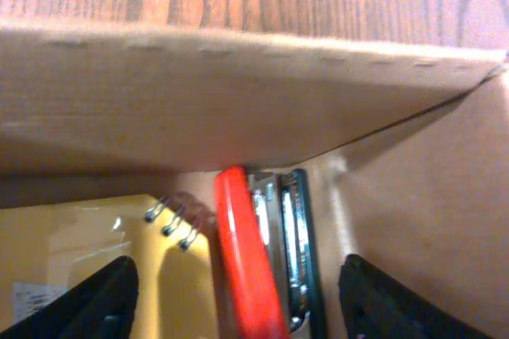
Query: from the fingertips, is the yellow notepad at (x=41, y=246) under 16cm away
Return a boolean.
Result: True
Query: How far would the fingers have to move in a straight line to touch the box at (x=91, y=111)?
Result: 6.3cm.
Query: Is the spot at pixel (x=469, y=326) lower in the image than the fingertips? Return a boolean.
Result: True.
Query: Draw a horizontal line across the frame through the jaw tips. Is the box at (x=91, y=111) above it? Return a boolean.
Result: True.
